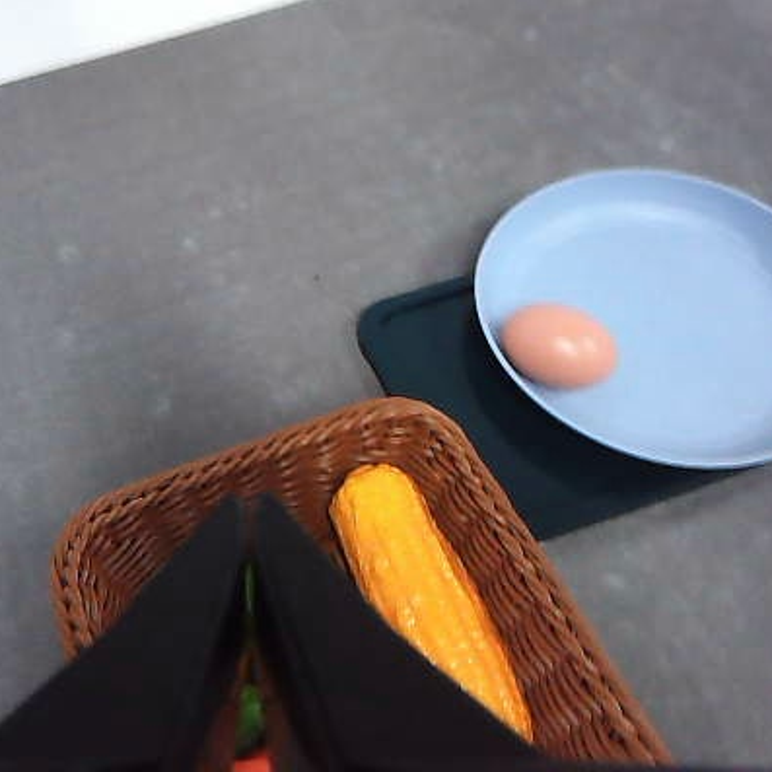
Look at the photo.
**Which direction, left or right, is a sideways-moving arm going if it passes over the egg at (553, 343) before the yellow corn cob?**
left

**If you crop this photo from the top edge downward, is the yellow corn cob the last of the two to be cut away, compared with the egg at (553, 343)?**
yes

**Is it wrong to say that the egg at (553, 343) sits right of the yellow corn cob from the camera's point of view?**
no

